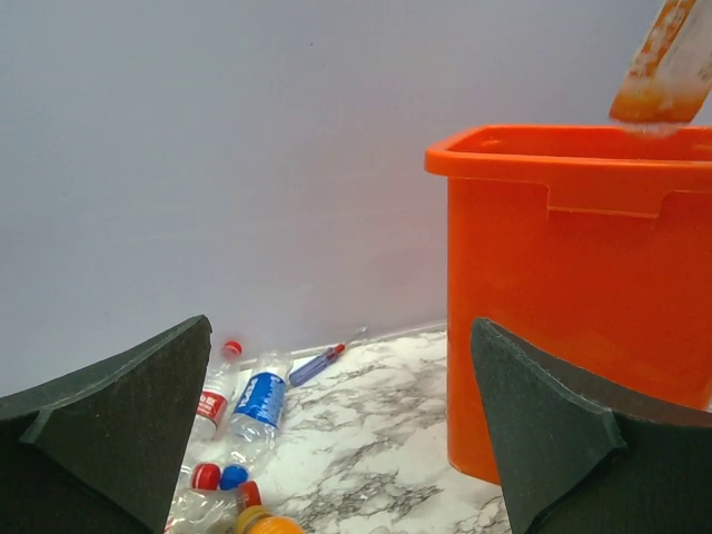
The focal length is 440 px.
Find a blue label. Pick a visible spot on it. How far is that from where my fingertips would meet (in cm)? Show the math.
Where the fingertips would meet: at (339, 327), depth ≈ 14.9 cm
Blue label: at (260, 403), depth ≈ 59.2 cm
Ahead = object depth − fingertip depth = 59.2 − 14.9 = 44.3 cm
Right of the fingertips ≈ -12.8 cm
Down from the fingertips ≈ 15.9 cm
Distance = √(ahead² + right² + down²) = √(44.3² + (-12.8)² + 15.9²) = 48.8 cm
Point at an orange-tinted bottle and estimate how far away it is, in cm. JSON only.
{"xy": [250, 517], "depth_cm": 43.3}
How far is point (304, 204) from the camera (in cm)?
70.0
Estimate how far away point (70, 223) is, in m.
0.605
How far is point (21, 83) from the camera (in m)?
0.532
